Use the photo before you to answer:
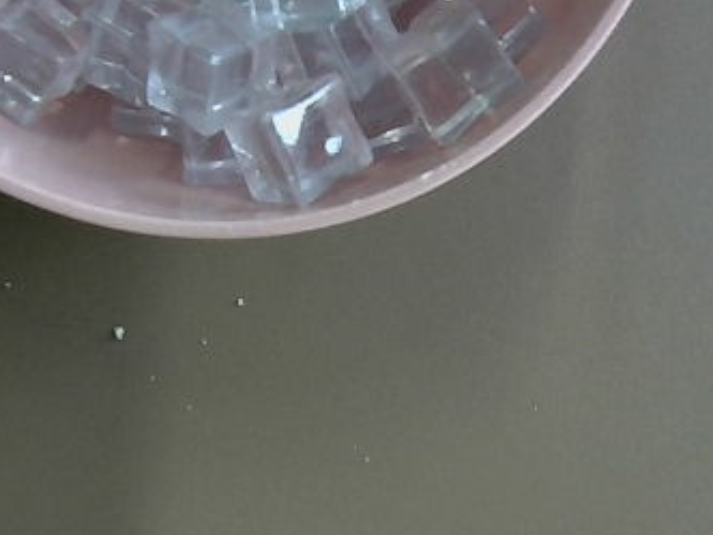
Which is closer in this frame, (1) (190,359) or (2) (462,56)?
(2) (462,56)

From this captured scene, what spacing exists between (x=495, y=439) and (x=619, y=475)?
0.042 meters

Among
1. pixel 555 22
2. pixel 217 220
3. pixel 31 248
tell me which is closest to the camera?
pixel 217 220

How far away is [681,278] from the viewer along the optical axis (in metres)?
0.307

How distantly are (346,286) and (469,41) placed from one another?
3.91 inches

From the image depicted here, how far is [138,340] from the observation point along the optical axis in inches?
11.96

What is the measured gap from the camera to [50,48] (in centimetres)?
24.4

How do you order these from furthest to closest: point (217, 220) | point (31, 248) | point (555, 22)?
point (31, 248) → point (555, 22) → point (217, 220)

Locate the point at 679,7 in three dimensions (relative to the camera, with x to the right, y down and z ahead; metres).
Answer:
(0.098, -0.079, 0.304)

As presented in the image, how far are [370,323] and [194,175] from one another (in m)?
0.081

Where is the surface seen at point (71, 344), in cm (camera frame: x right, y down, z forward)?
(-8.6, 2.4, 30.4)

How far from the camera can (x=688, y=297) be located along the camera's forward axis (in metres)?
0.307

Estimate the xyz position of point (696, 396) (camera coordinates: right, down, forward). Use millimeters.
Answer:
(108, 41, 308)

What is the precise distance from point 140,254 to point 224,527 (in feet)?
0.288

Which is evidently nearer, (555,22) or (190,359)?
(555,22)

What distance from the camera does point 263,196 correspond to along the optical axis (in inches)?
9.12

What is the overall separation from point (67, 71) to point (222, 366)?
0.101 m

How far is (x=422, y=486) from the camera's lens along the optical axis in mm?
307

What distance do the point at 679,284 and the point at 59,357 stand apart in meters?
0.192

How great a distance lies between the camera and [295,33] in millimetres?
223

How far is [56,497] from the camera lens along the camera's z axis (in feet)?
1.000

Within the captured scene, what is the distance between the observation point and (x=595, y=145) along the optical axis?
0.305 m
